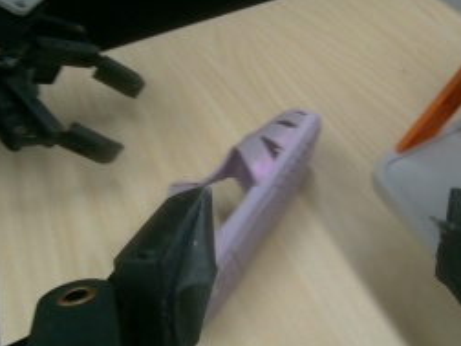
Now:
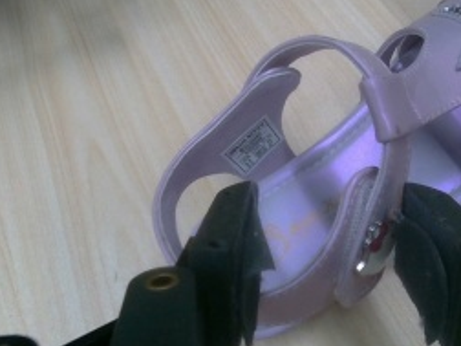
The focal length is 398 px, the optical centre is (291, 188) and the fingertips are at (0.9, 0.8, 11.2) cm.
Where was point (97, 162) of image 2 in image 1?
[95, 269]
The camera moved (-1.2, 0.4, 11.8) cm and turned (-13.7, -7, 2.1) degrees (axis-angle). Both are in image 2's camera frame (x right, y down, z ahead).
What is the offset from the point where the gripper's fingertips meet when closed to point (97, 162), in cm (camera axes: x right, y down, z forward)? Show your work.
Match in image 1: (95, 269)
Lens distortion: small
Corrected for the turn = (95, 269) rotated by (13.7, 7, -2.1) degrees = (157, 177)
Disparity in x = 157 - 97 = 60 px
Pixels from centre = 157 - 291 = -134 px
Depth = (focal length * move right - pixels from centre * move ahead) / disparity = (398 * (-1.2) - (-134) * 11.8) / 60 = (-477.6 - (-1581.2)) / 60 = 1103.6 / 60 = 18.4 cm
Right of the camera = (x - centre x) * depth / focal length = (97 - 291) * 18.4 / 398 = -9.0 cm
Down from the camera = (y - centre y) * depth / focal length = (162 - 188) * 18.4 / 398 = -1.2 cm
From the fingertips = (right, down, depth) - fingertips = (-9.0, -1.2, 18.4) - (0.9, 0.8, 11.2) = (-9.9, -2.0, 7.2) cm
Between the fingers? no
